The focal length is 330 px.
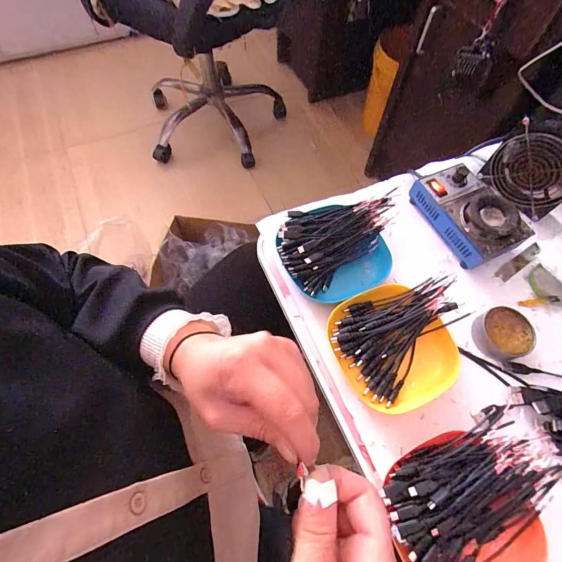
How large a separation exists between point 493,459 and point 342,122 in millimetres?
1225

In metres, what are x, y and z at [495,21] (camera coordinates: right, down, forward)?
(0.393, -0.476, 0.595)

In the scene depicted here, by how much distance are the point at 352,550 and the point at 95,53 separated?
1932 mm

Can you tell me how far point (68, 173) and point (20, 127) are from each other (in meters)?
0.25

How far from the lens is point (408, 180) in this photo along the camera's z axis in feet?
1.77

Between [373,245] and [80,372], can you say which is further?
[373,245]

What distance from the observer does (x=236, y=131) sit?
1.16m

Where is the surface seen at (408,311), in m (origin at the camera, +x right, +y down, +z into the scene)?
(0.154, 0.037, 0.394)

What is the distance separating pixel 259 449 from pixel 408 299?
0.51m

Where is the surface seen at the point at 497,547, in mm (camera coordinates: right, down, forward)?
(208, 255, 315)

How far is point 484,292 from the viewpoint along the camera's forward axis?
45.2cm

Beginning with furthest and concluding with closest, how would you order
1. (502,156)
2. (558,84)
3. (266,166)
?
(266,166) → (558,84) → (502,156)

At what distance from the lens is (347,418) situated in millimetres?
375

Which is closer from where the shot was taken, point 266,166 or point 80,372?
point 80,372

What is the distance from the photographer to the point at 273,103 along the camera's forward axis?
1.32m

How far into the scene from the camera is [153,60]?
1252 mm

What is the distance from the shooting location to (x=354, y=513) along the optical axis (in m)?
0.20

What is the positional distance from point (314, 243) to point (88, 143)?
122.2 cm

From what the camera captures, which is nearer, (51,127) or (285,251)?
(285,251)

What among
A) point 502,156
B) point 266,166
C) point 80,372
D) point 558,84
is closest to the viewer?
point 80,372

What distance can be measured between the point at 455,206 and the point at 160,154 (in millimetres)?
1076

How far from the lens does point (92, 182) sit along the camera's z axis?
51.02 inches

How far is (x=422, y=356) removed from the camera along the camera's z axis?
1.304ft
